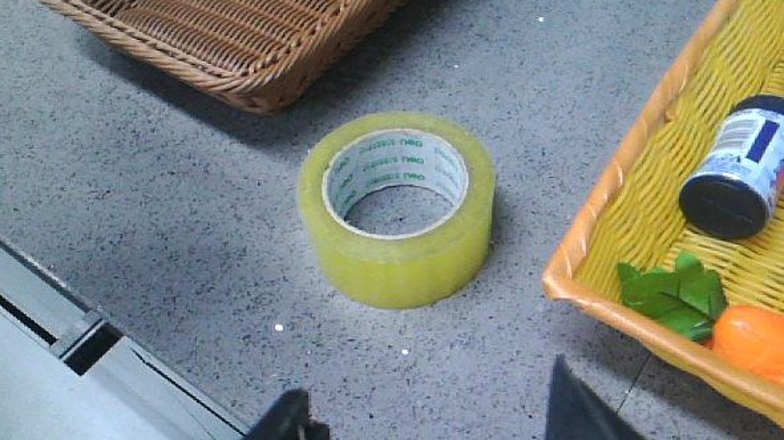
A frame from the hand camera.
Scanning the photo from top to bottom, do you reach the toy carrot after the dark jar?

yes

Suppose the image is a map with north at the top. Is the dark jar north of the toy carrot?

yes

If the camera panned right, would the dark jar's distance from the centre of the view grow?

no

